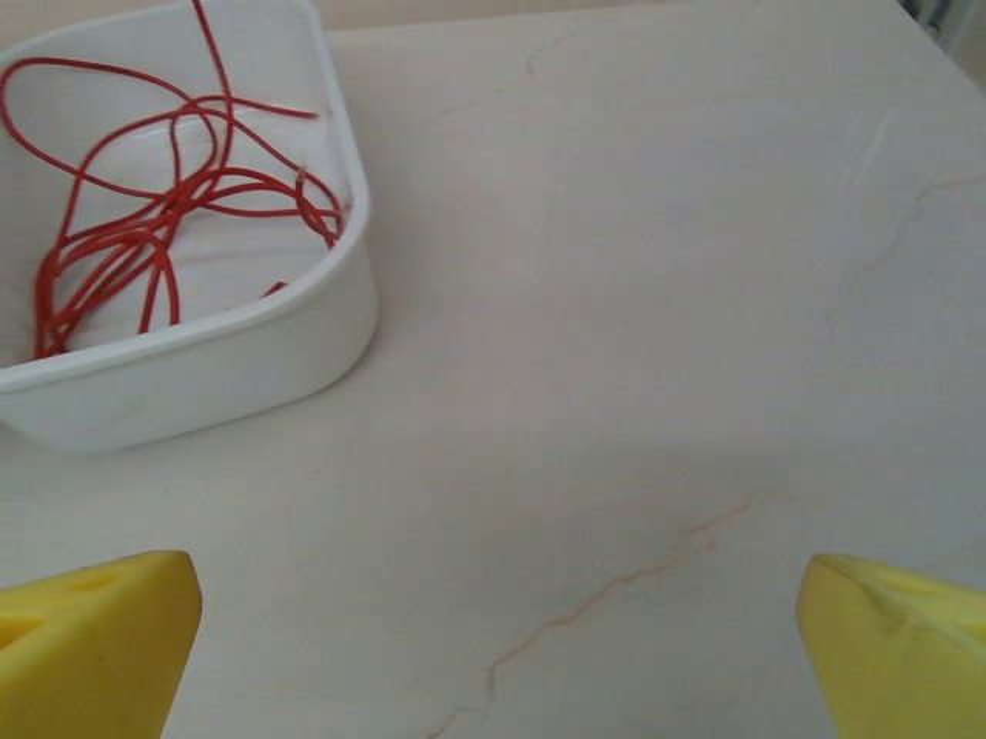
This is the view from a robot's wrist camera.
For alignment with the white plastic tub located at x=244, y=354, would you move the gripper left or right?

Left

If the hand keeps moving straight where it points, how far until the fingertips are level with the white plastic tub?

10.4 cm

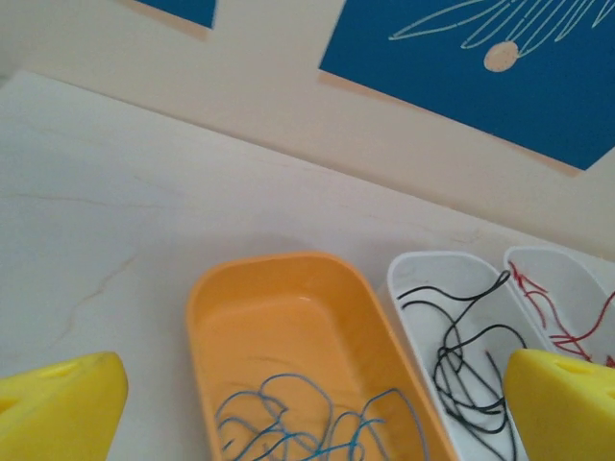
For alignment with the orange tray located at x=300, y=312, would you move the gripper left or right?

Left

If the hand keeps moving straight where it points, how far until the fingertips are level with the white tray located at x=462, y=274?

30.4 cm

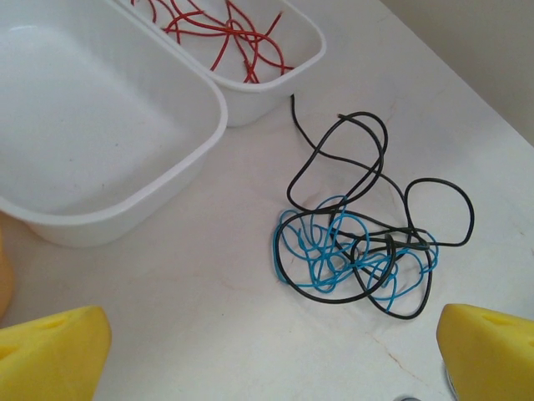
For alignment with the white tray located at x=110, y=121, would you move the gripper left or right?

Left

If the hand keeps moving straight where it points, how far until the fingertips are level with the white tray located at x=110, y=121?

21.2 cm

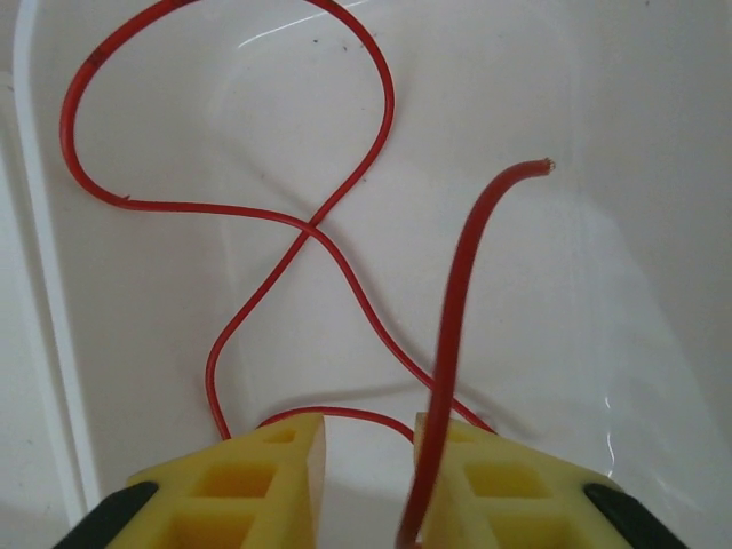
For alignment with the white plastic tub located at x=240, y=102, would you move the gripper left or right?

Left

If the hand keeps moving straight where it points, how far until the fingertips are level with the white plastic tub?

9.9 cm

